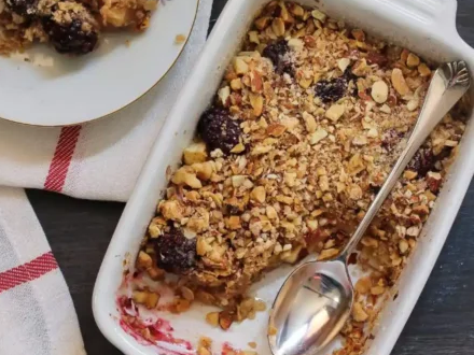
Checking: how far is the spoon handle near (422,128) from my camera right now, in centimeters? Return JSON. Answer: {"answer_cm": 67.8}
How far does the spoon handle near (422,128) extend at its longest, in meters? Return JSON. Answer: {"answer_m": 0.135}
